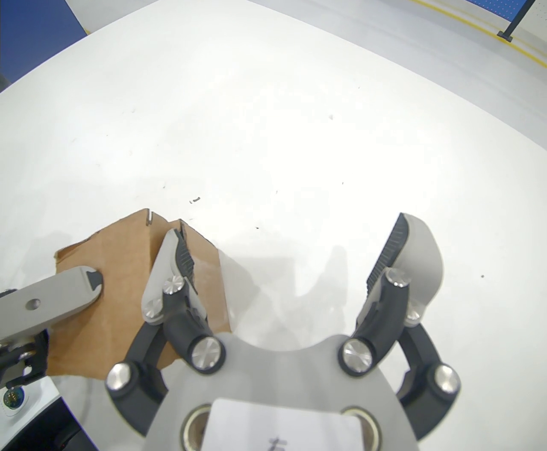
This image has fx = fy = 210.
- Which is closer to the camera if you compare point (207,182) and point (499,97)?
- point (207,182)
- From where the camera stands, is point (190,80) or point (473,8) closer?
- point (190,80)
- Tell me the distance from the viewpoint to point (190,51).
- about 337mm
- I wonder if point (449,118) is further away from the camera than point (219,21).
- no
